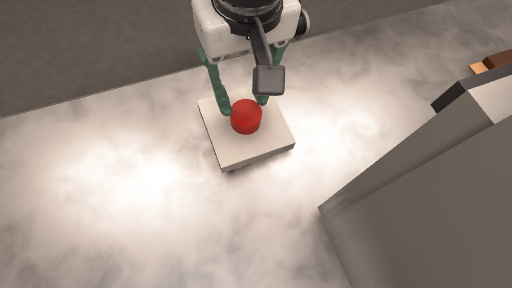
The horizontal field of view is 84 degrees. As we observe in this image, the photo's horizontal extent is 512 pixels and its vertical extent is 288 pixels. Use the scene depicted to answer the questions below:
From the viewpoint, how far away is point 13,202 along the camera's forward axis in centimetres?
39.8

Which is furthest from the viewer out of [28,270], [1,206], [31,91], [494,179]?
[31,91]

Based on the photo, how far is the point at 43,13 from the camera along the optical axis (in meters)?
1.696

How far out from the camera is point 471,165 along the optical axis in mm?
157

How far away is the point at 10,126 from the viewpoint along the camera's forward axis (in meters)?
0.443

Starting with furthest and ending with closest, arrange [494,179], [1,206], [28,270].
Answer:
[1,206] → [28,270] → [494,179]

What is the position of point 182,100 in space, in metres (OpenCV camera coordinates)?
(-0.124, -0.073, 0.482)

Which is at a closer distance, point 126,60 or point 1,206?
point 1,206

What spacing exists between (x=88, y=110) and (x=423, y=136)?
18.57 inches

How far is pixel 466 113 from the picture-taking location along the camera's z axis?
15.5 centimetres

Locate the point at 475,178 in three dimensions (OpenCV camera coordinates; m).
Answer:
(0.120, 0.019, 0.157)

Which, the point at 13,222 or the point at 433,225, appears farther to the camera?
the point at 13,222

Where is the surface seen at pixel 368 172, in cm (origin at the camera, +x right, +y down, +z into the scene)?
(10.4, 2.6, 26.5)

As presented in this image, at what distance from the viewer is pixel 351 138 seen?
475mm

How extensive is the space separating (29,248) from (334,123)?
0.475 metres

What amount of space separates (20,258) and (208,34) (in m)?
0.376

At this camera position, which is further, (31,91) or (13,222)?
(31,91)

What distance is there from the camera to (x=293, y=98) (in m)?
0.499

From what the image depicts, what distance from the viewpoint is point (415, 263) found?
0.232 metres

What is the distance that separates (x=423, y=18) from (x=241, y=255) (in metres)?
0.598

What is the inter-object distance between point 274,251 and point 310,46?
37.8cm

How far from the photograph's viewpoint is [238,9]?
24.4 centimetres

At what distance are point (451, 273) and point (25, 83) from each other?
6.265 feet
